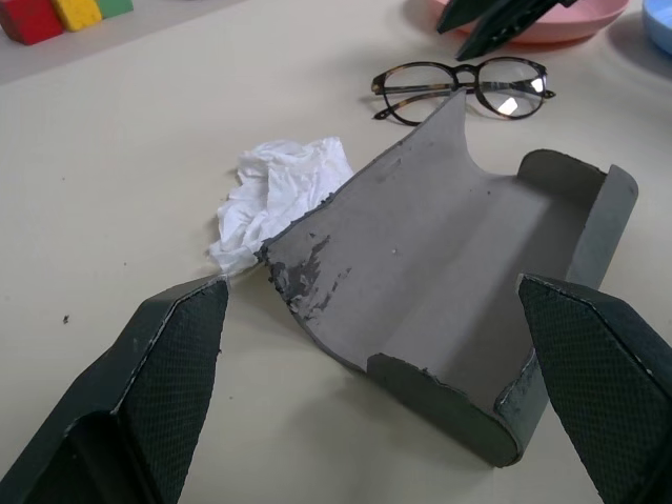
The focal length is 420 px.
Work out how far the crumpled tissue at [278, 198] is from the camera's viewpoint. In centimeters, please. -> 22.4 cm
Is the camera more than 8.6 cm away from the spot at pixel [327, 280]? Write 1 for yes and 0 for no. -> 1
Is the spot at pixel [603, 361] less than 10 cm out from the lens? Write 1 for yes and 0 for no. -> 1
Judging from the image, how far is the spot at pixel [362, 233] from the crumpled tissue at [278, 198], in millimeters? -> 58 mm
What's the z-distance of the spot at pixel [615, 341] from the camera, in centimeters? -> 6.8 cm
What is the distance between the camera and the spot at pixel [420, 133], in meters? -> 0.207 m
